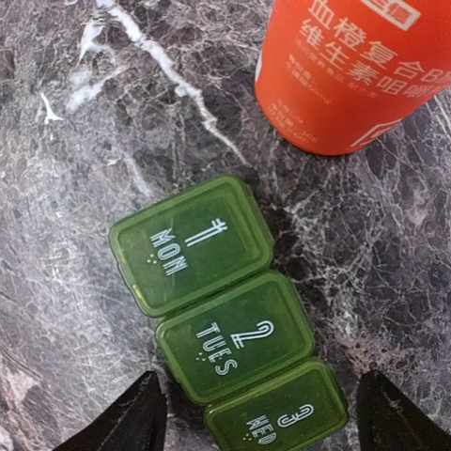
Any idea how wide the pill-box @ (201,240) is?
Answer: ~1.1 in
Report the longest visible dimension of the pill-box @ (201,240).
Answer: ~1.6 in
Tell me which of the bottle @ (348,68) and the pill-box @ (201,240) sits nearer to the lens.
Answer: The bottle
